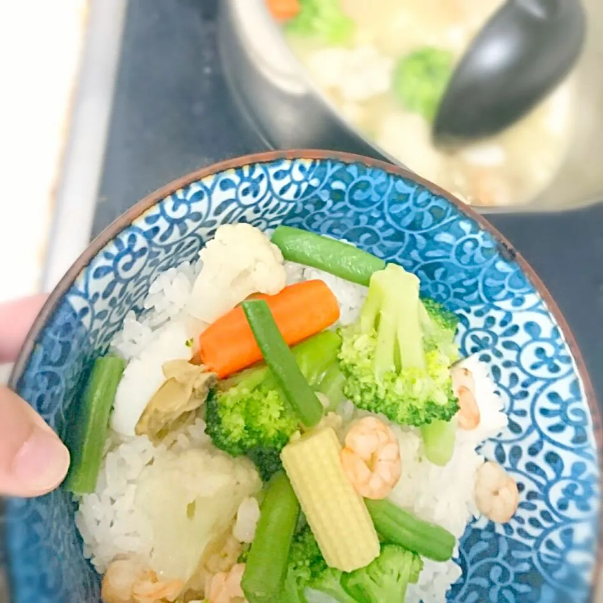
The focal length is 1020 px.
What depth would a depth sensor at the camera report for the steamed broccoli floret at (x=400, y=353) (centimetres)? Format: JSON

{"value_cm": 26.2}

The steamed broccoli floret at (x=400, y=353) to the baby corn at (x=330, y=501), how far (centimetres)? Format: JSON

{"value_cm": 4.2}

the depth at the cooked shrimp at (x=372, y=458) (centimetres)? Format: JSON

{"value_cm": 25.0}

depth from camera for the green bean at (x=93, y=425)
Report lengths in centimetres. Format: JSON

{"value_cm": 24.8}

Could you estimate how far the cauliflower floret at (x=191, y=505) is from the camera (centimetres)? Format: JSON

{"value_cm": 25.4}

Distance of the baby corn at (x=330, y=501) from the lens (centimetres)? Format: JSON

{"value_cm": 24.7}

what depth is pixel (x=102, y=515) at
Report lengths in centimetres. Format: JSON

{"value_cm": 25.6}

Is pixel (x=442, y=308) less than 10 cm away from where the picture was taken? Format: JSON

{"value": false}

